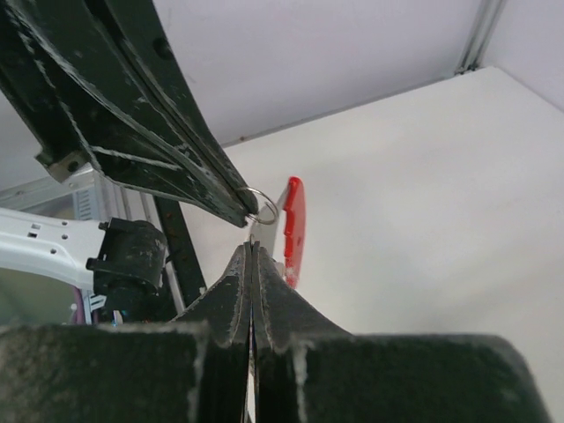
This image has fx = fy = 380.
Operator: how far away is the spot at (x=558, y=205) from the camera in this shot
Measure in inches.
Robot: 23.4 inches.
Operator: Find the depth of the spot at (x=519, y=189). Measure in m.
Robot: 0.615 metres.
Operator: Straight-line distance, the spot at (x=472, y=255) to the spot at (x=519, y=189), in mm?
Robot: 159 millimetres.
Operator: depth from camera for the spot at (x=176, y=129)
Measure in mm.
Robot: 155 millimetres.
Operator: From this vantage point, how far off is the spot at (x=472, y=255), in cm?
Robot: 54.4 centimetres.
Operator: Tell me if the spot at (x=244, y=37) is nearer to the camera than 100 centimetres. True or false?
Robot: True.
